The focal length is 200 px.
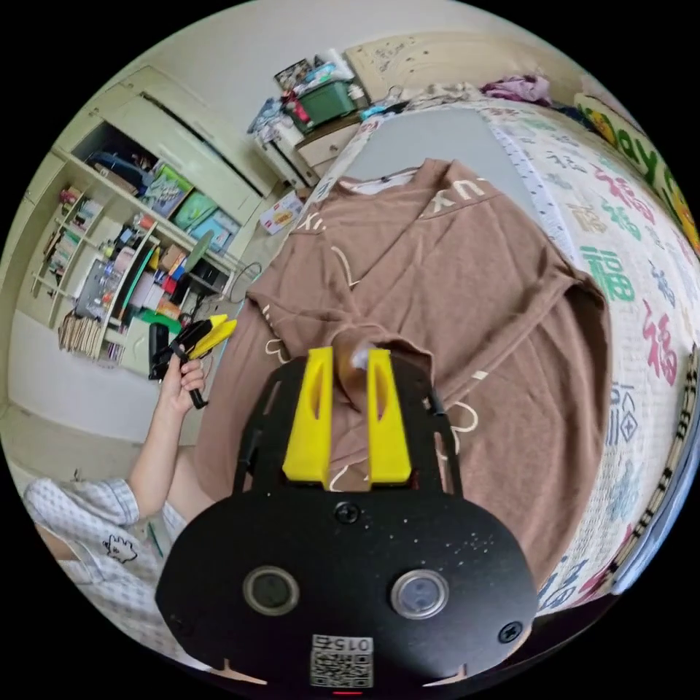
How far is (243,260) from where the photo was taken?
1642mm

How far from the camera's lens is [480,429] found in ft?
0.52

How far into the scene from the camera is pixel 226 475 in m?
0.27

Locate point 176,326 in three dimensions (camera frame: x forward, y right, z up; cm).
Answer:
(149.8, -159.5, 25.2)

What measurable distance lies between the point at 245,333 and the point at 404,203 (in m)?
0.39

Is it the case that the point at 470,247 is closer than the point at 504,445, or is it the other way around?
the point at 504,445

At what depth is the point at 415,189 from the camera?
290 millimetres

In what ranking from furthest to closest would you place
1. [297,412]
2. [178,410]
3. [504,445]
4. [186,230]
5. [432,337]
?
[186,230], [178,410], [432,337], [504,445], [297,412]

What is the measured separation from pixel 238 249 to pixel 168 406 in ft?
6.30

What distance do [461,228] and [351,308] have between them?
7.45 inches

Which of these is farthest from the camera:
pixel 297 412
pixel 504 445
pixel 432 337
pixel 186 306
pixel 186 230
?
pixel 186 306

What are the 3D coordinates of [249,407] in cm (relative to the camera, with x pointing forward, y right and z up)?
(29.8, -15.8, -8.5)

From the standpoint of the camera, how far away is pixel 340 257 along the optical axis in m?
0.32

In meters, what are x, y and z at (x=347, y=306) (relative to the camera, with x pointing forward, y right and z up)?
(0.267, -0.001, 0.062)

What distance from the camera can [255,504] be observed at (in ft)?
0.14

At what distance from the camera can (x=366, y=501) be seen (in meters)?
0.05

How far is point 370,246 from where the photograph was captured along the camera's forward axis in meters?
0.30

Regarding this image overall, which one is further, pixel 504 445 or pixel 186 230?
pixel 186 230

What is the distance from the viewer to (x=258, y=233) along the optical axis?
1699mm

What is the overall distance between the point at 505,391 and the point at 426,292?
0.454 ft

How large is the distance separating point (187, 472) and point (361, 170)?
83.8 centimetres

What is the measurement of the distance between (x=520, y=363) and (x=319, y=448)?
0.20 m

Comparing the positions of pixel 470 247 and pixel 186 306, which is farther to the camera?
pixel 186 306
